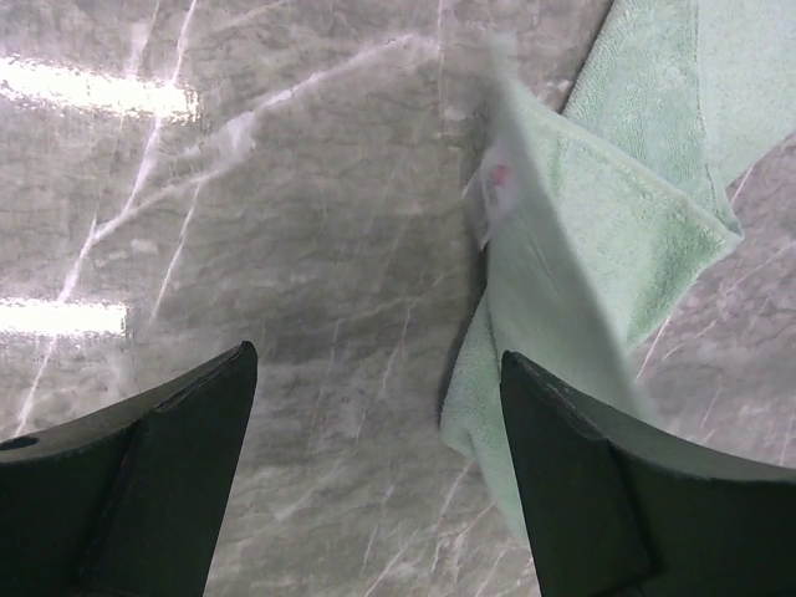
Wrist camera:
Give the along-axis distance from the fingertip plane to the green towel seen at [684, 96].

Roughly 16.7 cm ahead of the tips.

Left/right offset of the green towel with respect to the end effector?

From here, 15.6 cm right.

